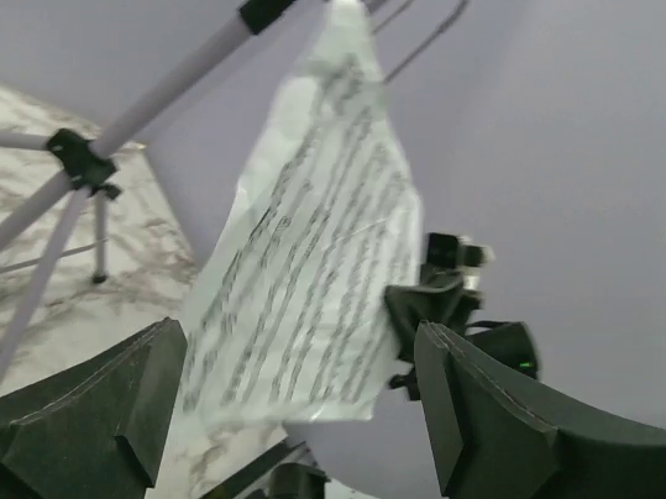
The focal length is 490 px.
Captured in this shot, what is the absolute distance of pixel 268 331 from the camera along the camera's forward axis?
1.023 feet

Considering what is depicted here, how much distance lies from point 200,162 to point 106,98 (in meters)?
0.223

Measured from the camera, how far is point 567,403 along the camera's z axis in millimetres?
85

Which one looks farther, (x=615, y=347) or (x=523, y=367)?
(x=615, y=347)

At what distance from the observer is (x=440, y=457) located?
12.3cm

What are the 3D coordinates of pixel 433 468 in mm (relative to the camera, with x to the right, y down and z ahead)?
(183, 402, 870)

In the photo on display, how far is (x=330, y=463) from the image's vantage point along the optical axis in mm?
926

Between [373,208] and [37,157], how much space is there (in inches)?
24.82

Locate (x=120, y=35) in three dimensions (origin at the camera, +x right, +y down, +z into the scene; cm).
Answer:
(-36.0, -36.3, 82.3)

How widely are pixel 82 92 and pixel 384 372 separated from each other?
2.617 ft

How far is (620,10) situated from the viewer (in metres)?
0.806

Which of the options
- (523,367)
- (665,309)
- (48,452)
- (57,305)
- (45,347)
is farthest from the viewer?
(665,309)

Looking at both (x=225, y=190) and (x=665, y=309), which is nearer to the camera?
(x=665, y=309)

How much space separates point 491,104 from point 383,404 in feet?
1.889

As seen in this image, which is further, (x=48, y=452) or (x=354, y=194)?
(x=354, y=194)

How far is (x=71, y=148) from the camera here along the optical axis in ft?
1.341

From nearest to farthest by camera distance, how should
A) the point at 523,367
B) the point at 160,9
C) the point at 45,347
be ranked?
the point at 523,367, the point at 45,347, the point at 160,9

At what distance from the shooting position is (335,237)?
350 mm

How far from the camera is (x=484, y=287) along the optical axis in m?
0.839

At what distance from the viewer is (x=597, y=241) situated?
0.790m

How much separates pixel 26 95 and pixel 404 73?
0.665m

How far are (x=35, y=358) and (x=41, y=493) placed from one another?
21.98 inches

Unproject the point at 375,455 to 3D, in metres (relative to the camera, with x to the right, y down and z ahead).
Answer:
(0.080, 0.391, 0.901)
